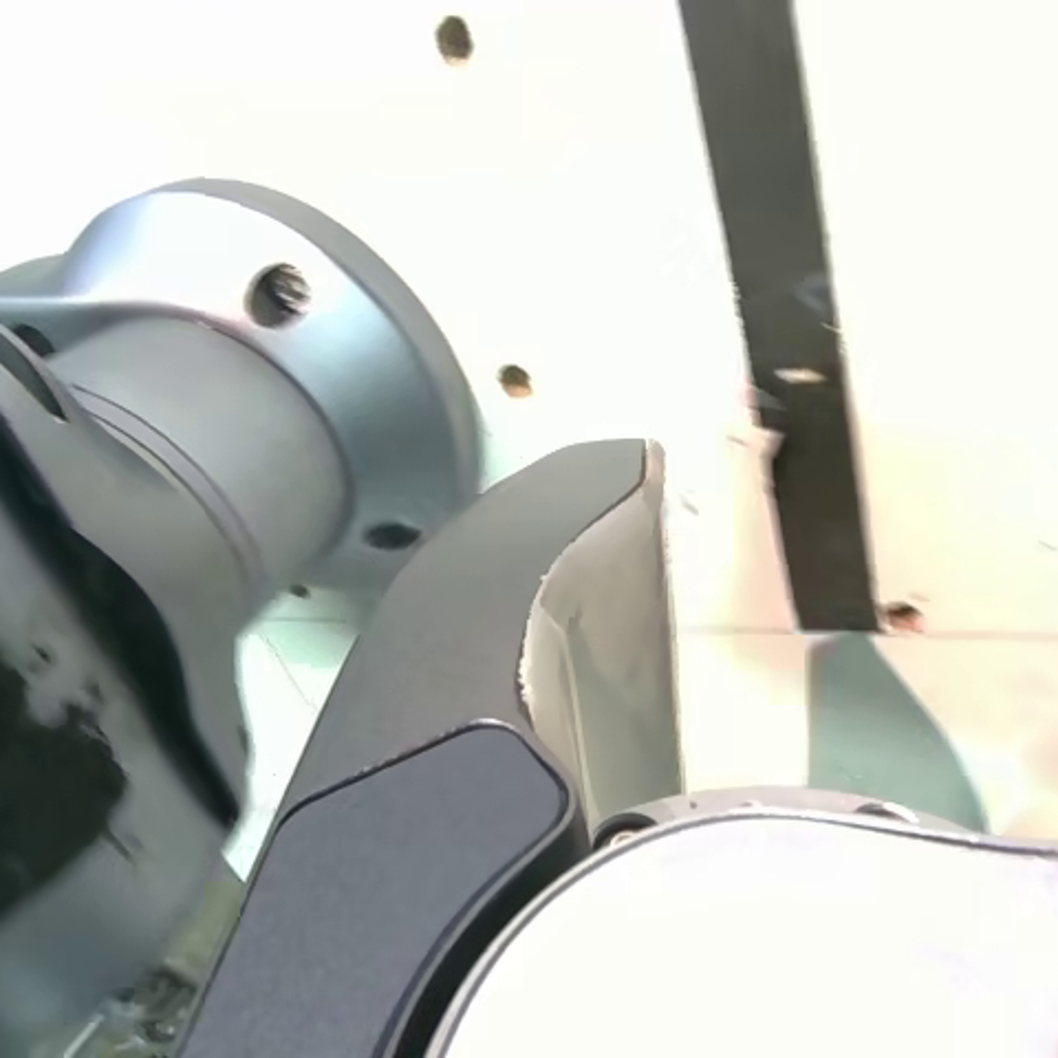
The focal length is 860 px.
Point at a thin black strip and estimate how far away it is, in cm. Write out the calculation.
Pixel: (779, 331)
Edges: (743, 321), (835, 305)
Span in the image = √((835 - 743)² + (321 - 305)²) = 93 px
True span ≈ 1.8 cm
Depth = focal length × true span / span in the image = 860 × 1.8 / 93 = 16.6 cm
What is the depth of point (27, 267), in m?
0.201
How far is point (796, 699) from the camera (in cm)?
22.9
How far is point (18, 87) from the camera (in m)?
0.183
